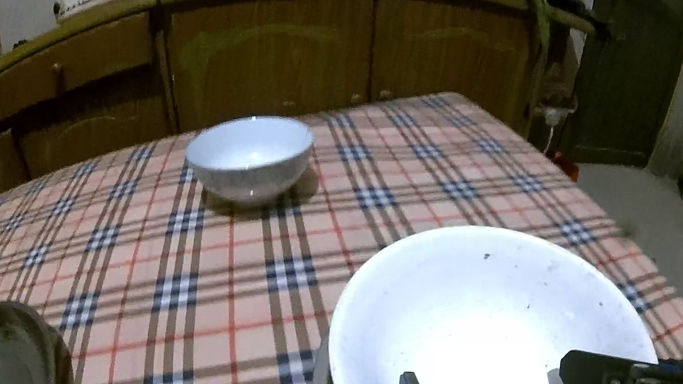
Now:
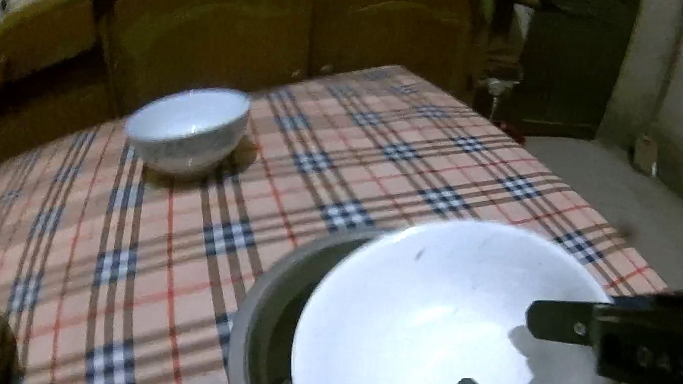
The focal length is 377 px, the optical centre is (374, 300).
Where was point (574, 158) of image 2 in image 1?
[625, 187]
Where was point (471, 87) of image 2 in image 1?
[528, 115]
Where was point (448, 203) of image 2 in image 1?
hidden
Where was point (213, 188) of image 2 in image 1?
[275, 219]
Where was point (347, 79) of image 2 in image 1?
[407, 106]
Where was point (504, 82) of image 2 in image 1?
[560, 111]
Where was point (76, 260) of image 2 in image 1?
[134, 283]
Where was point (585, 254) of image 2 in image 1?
[634, 305]
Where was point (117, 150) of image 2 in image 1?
[175, 171]
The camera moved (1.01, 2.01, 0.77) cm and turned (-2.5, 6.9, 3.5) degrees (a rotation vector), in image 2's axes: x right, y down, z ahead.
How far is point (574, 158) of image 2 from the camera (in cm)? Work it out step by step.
Match in image 1: (625, 187)
Lens distortion: too large to triangulate
Depth ≈ 157.9 cm
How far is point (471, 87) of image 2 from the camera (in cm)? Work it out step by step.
Match in image 1: (528, 115)
Lens distortion: too large to triangulate
Depth ≈ 75.8 cm
